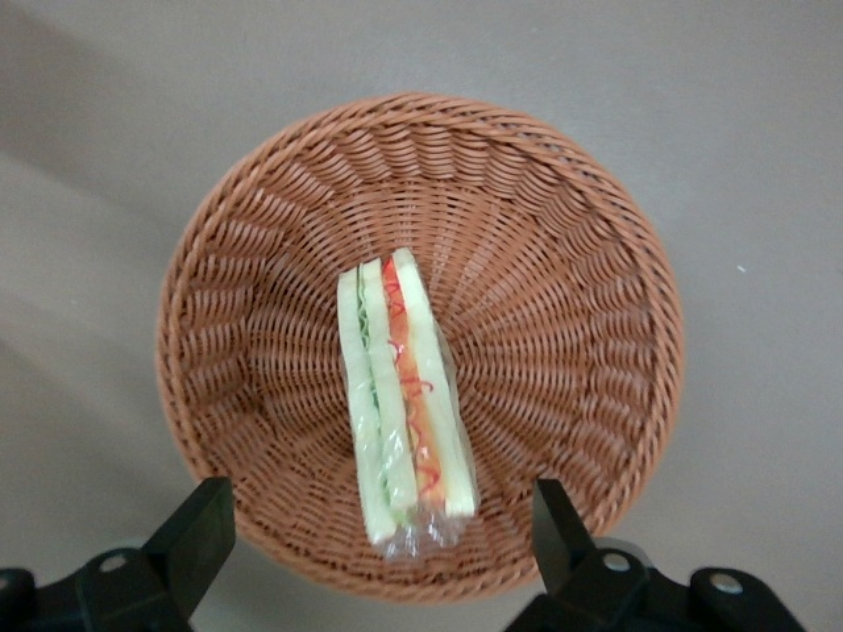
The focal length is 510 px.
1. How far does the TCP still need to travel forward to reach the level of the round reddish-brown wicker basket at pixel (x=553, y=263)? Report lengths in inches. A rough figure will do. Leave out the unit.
6
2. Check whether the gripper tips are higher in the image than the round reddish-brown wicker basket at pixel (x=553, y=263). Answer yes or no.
No
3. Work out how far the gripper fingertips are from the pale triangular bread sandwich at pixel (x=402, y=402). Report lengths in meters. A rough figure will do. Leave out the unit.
0.08
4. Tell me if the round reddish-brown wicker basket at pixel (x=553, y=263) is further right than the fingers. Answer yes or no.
Yes
